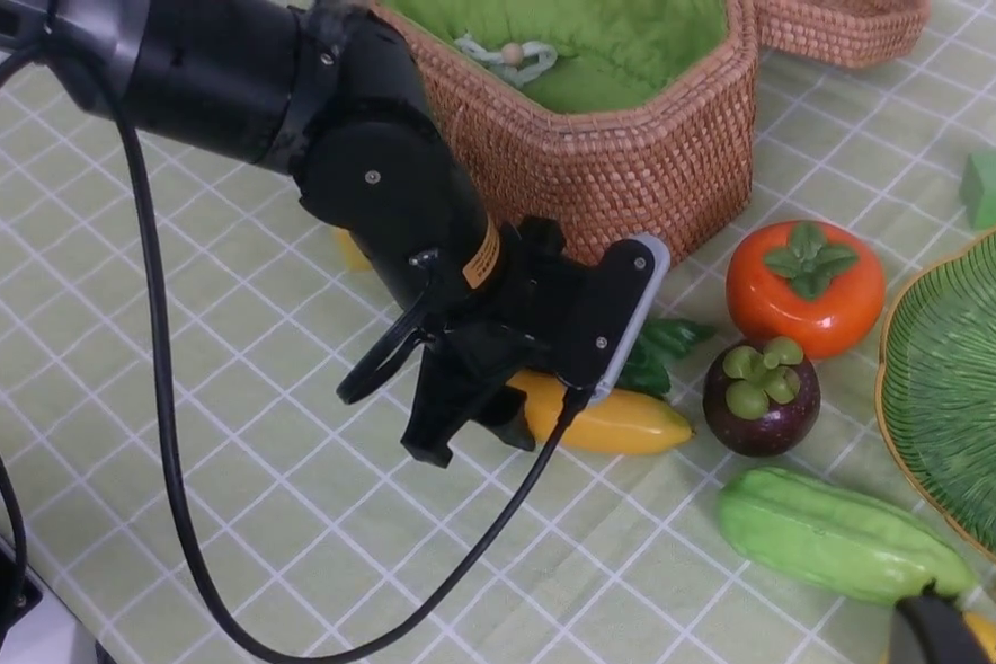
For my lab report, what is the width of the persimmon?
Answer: Somewhere near 87mm.
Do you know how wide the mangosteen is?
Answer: Something like 61mm.
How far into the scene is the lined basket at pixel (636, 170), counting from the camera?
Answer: It's 555mm away.
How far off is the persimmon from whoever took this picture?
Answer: Its depth is about 556mm.
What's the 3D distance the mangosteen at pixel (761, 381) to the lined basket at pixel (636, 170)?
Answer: Roughly 135mm in a straight line.
